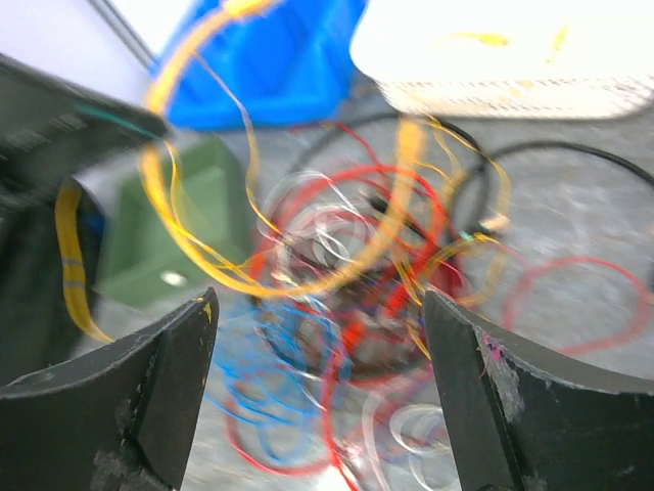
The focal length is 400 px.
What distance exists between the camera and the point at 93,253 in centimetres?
58.6

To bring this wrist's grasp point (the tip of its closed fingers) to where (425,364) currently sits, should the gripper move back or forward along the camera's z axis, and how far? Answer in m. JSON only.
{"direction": "forward", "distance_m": 0.215}

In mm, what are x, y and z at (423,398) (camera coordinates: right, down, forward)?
(88, 135, 354)

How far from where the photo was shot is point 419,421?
347mm

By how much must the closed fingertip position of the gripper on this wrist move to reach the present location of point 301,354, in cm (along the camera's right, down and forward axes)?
(-2.2, 9.0, 26.2)

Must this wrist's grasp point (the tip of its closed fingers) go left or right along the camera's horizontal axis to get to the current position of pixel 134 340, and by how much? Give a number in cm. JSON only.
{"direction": "left", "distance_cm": 4.5}

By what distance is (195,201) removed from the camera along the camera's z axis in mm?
601

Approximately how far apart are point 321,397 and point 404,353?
91 mm

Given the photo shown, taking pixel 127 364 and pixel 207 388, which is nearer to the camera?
pixel 127 364

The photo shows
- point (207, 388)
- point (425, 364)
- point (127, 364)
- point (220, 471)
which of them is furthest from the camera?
point (207, 388)

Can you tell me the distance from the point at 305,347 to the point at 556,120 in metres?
0.375

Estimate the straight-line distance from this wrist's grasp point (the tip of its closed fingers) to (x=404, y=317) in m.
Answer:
0.247

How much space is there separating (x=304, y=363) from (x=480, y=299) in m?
0.185

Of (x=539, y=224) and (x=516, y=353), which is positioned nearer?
(x=516, y=353)

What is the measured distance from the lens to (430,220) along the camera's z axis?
44.0 centimetres

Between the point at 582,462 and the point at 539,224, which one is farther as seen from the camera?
the point at 539,224

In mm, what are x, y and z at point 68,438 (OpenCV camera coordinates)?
(-41, 30, 63)

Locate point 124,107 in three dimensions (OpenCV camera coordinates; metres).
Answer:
(-0.099, -0.068, 0.195)

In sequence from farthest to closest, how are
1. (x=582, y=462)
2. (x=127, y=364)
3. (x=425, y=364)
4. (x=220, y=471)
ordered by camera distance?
(x=220, y=471), (x=425, y=364), (x=127, y=364), (x=582, y=462)

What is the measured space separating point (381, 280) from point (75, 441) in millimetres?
354

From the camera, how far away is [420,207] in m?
0.455

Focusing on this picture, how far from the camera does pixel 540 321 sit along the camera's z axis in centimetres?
35.3

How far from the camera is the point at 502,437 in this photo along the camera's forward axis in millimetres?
85

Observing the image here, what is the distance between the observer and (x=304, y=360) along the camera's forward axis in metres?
0.407

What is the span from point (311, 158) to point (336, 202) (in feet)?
0.306

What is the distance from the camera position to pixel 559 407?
64 mm

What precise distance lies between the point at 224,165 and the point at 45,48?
1.553 feet
